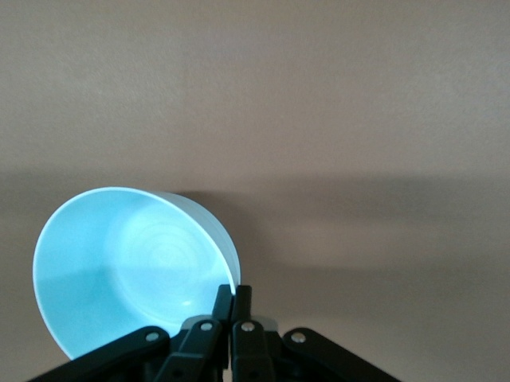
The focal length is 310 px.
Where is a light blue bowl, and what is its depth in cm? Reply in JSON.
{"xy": [130, 259], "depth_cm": 19.6}
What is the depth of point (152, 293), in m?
0.20
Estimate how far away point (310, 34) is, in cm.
18.7
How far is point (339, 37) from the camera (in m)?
0.19
